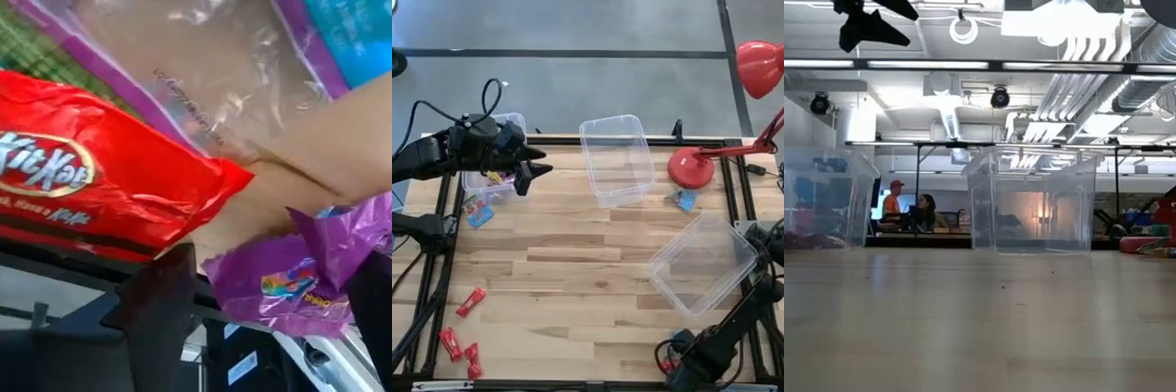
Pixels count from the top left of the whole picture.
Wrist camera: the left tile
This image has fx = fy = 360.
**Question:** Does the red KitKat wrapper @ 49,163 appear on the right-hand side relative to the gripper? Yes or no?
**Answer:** no

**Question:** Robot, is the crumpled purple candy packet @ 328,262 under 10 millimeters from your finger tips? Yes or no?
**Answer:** no

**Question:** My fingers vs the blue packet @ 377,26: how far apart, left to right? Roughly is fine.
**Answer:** 14 millimeters to the right

